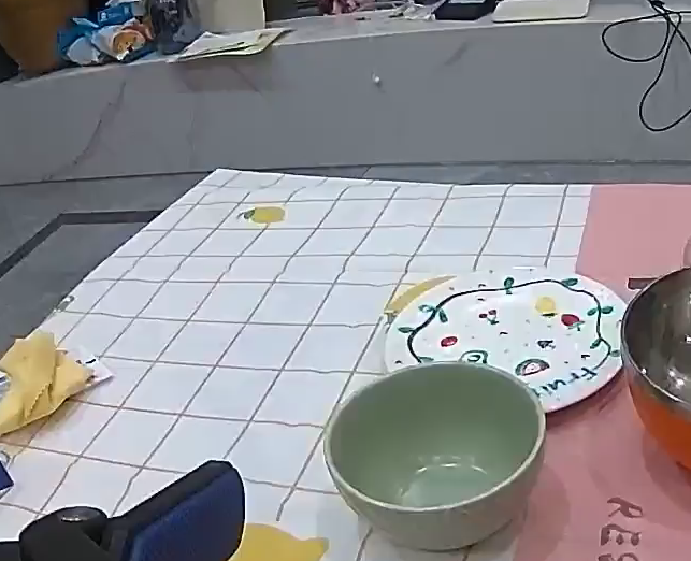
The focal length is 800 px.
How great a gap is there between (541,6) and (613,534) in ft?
4.593

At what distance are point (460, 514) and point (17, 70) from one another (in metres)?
2.177

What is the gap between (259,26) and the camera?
6.126ft

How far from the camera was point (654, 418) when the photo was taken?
12.45 inches

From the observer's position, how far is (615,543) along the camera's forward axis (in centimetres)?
32.5

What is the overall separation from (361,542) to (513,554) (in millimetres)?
72

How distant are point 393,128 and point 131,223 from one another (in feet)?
2.091

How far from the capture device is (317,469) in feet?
1.348

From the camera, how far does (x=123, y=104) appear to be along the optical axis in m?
1.934

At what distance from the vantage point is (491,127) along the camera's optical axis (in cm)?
160.4

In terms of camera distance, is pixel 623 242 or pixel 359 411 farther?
pixel 623 242

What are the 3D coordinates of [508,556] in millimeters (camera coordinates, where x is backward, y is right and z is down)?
(-335, 69, 122)

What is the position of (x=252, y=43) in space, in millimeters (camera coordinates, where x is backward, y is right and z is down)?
(-1757, -222, -530)

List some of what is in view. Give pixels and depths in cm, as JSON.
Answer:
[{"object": "desk", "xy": [285, 291], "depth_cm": 57.4}, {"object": "green bowl", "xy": [434, 455], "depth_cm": 38.0}]

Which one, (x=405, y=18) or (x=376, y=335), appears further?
(x=405, y=18)

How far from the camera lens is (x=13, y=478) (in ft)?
1.479

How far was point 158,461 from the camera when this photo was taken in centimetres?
44.1

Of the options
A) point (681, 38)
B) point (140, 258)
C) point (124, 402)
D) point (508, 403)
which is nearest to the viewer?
point (508, 403)
